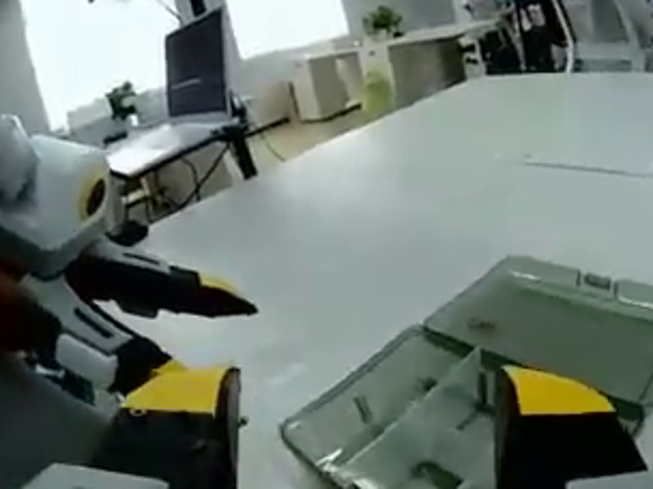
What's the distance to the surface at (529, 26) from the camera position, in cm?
Somewhere near 372.0cm.
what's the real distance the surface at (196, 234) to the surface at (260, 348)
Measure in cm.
That's roughly 34.3cm.
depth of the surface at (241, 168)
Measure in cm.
Approximately 110.3cm.
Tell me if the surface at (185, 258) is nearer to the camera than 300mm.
no
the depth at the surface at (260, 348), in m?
0.397m.
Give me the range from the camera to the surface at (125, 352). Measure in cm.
Around 20.3cm.
